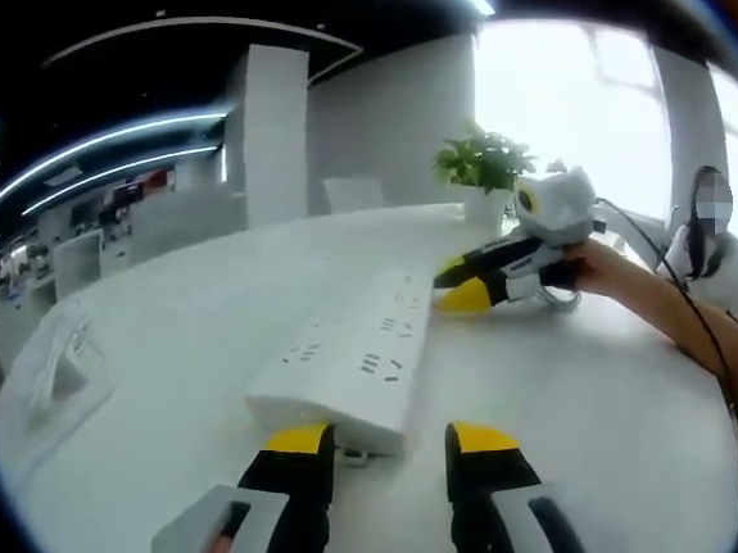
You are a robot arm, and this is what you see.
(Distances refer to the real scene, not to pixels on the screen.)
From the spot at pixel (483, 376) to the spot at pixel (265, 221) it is 2.61 metres.
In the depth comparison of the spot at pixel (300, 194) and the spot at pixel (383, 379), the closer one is the spot at pixel (383, 379).
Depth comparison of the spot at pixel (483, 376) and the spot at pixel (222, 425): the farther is the spot at pixel (483, 376).
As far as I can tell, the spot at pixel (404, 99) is 2.39 metres from the camera.
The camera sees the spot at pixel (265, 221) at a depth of 2.46 metres.
